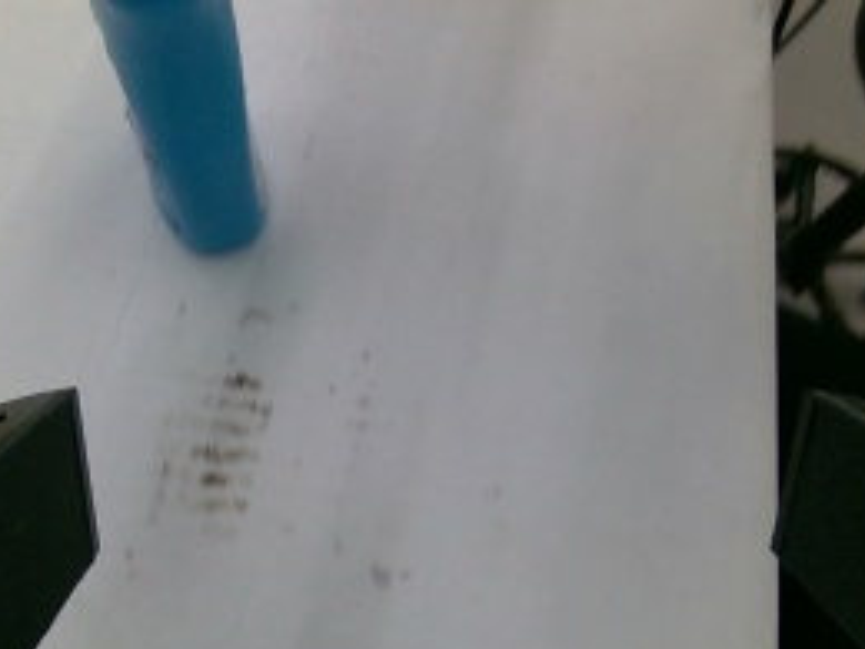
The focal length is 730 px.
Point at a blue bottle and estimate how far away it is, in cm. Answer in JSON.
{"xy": [171, 38], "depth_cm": 21.9}
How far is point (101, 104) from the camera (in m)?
0.382
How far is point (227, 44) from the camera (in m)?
0.235
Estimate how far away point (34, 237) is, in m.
0.350
